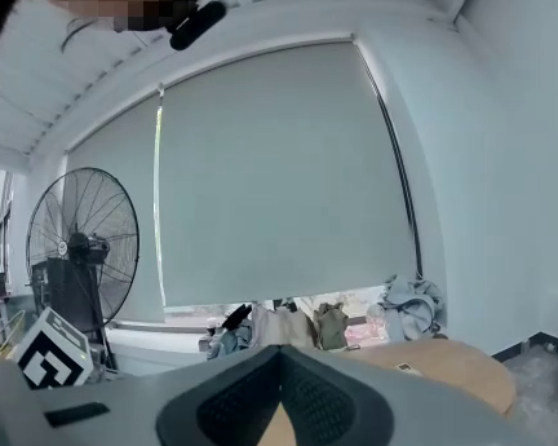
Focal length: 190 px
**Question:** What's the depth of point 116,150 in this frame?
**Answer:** 157.5 cm

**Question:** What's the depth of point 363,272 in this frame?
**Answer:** 111.9 cm

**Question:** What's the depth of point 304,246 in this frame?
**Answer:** 119.3 cm

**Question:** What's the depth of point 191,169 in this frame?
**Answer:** 138.8 cm

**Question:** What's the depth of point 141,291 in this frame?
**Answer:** 132.0 cm

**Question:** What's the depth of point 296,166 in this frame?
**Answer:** 127.3 cm

